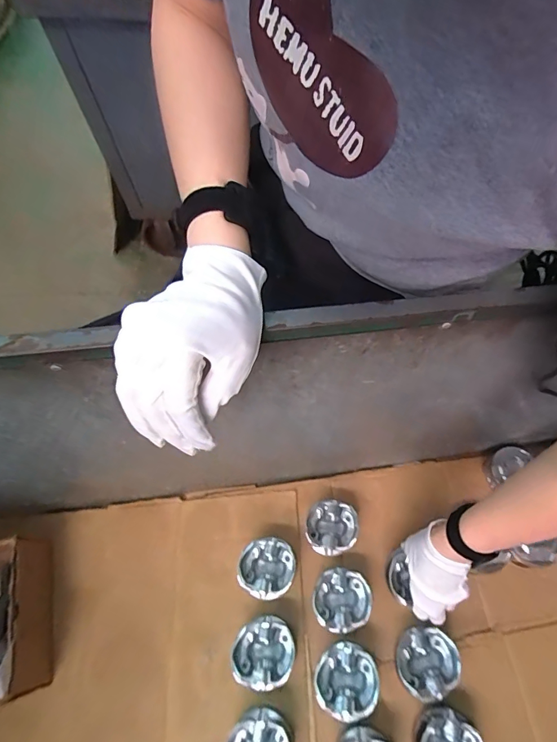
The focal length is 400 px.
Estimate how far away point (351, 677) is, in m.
0.532
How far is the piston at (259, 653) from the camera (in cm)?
57.4
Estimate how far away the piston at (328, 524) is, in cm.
66.9
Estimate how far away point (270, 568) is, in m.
0.597
